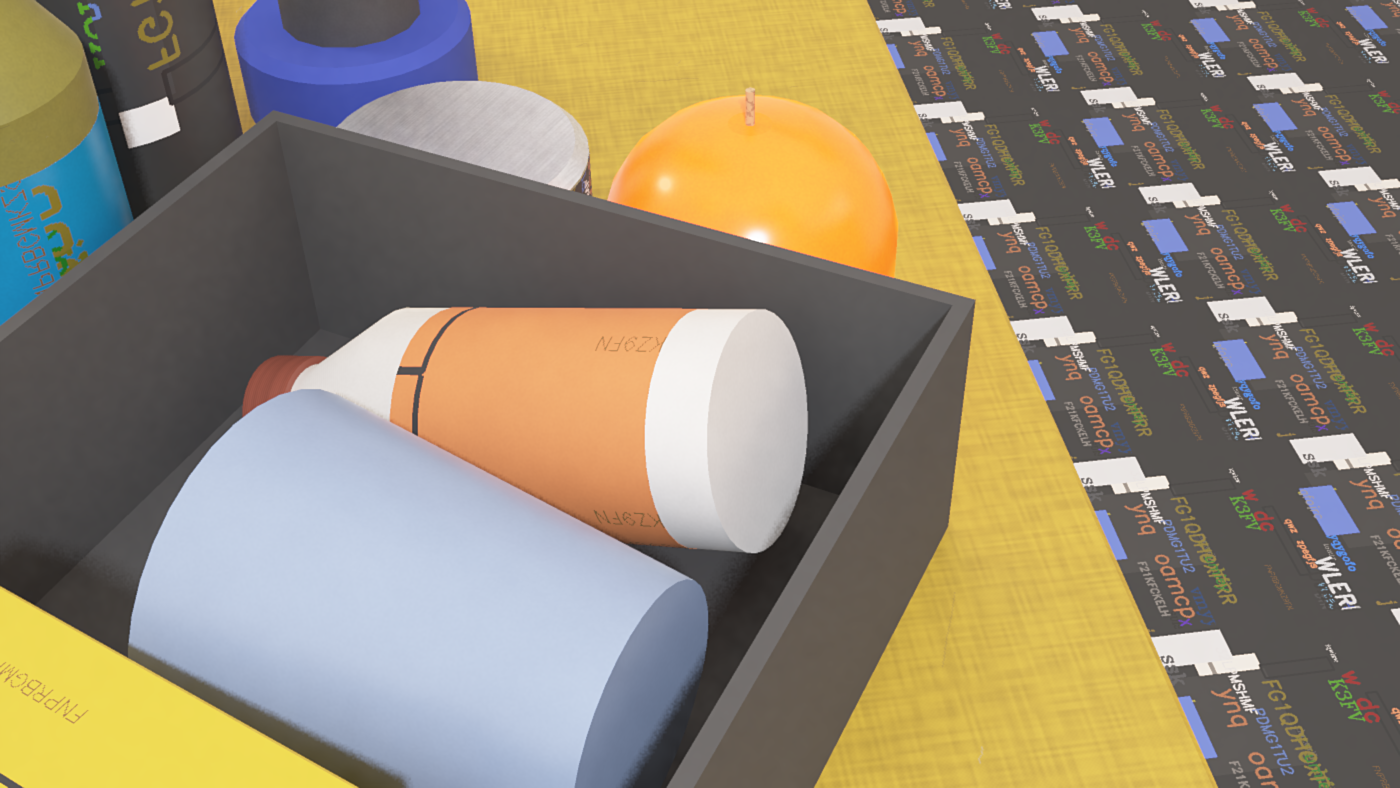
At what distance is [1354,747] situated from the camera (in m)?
1.524

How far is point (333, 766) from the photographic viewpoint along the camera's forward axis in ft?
1.055

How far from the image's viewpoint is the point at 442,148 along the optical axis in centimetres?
50.8

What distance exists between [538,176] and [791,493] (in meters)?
0.151

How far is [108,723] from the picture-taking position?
0.295m

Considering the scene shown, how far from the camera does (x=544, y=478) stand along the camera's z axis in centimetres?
37.6

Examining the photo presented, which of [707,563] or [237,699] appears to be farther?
[707,563]

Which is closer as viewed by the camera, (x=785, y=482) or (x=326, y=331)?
(x=785, y=482)

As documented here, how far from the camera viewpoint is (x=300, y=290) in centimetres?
47.9

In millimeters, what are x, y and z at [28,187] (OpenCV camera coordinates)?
(-162, -50, 399)

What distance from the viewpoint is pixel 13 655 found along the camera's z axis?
1.007ft

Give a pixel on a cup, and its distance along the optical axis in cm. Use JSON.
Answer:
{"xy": [414, 612], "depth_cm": 31.2}

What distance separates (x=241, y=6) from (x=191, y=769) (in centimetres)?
43.5

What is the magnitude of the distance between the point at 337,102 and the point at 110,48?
0.105 meters

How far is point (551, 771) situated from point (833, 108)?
13.38 inches

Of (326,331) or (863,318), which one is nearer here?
(863,318)

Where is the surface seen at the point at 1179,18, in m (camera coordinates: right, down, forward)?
(0.740, -0.580, 2.557)

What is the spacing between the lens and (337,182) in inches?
17.74
